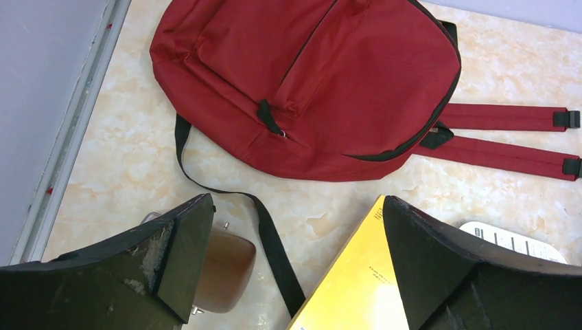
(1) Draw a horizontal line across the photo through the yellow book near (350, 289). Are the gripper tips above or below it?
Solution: above
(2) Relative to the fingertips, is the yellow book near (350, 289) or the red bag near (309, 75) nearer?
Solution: yellow book
